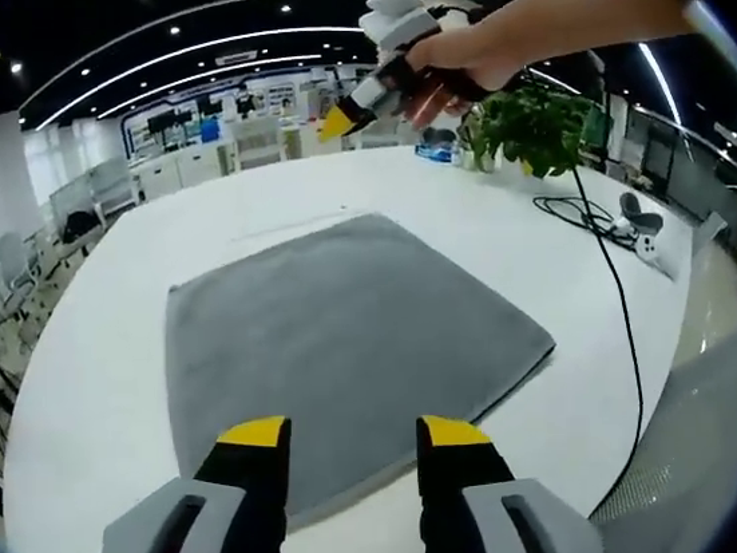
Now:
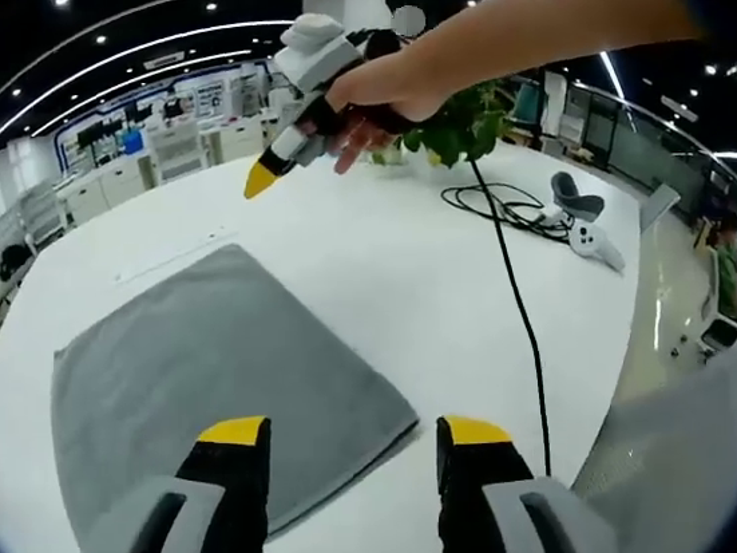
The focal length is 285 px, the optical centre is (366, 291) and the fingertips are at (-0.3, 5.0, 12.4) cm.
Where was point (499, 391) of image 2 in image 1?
[597, 342]
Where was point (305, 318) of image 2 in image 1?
[454, 269]
